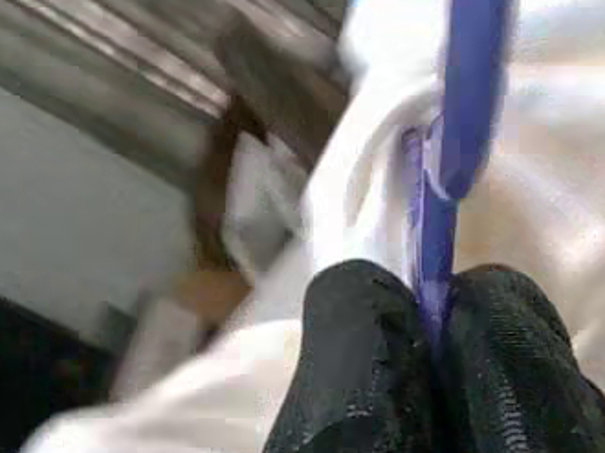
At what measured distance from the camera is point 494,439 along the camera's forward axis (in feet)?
0.21

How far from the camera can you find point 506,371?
68mm

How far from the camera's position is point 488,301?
79 mm

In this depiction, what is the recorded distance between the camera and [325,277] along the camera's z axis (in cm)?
8.6

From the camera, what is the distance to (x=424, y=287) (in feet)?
0.28

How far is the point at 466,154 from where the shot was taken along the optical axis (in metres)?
0.07

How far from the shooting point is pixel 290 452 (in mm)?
64

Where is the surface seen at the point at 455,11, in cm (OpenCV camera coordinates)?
(1.3, -1.8, 6.3)

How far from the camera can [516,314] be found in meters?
0.07

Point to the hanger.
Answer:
[468,43]
